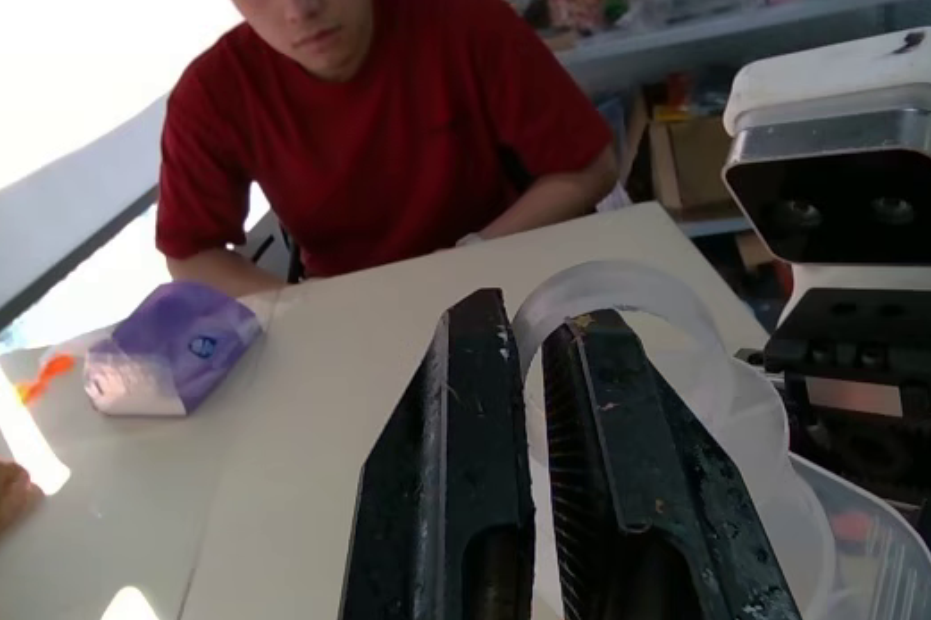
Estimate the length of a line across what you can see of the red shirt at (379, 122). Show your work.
Physical span ≈ 57.2 cm
Edges: (160, 206), (552, 56)
Apparent span = √((552 − 160)² + (206 − 56)²) = 420 px
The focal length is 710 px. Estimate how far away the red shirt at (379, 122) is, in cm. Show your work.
Depth = focal length × physical span / apparent span = 710 × 57.2 / 420 = 96.7 cm
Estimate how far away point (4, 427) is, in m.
0.60
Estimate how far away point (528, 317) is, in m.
0.10
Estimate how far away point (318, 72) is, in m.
0.87
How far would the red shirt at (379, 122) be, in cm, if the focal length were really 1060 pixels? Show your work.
Depth = focal length × physical span / apparent span = 1060 × 57.2 / 420 = 144.4 cm
